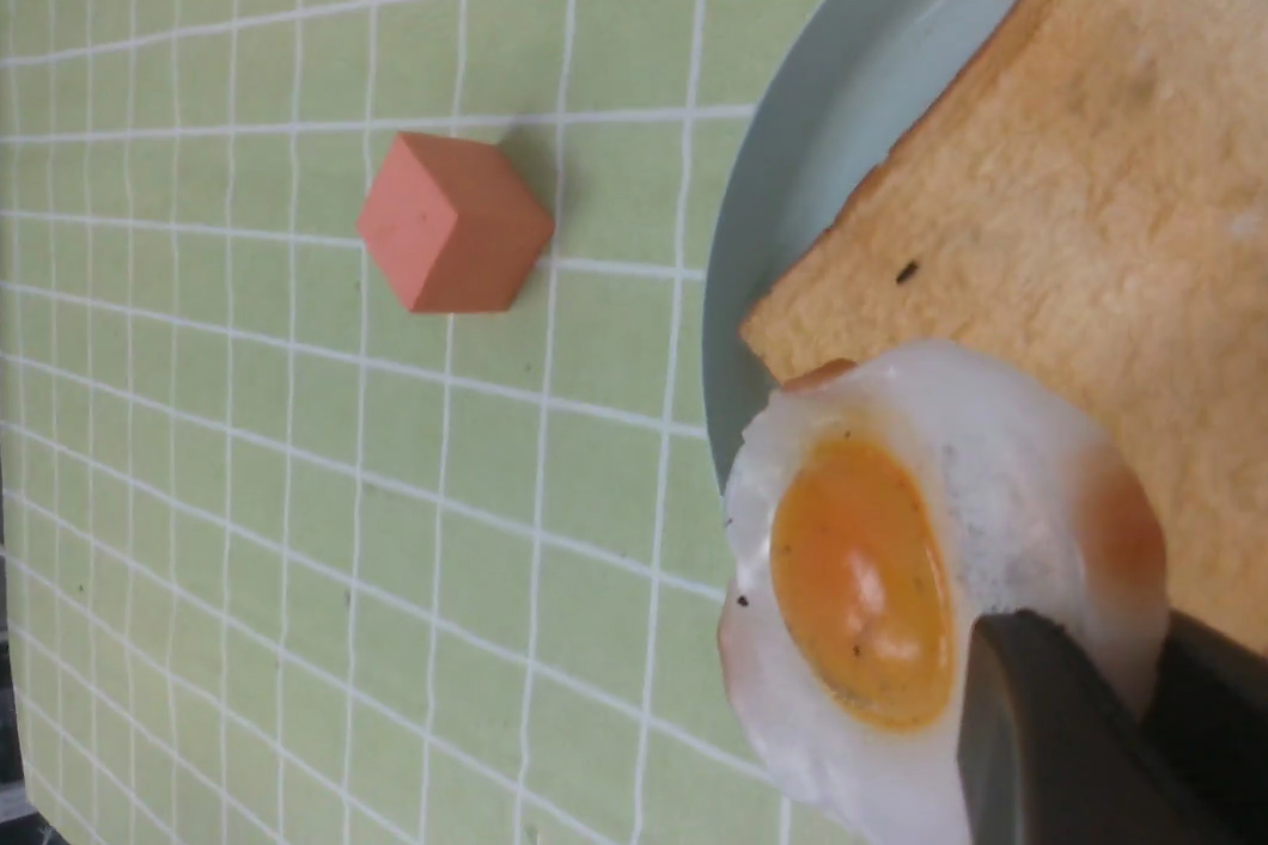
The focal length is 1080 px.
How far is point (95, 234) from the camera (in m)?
0.54
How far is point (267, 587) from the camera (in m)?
0.44
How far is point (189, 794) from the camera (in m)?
0.50
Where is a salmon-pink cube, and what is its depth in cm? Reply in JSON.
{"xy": [457, 227], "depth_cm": 29.1}
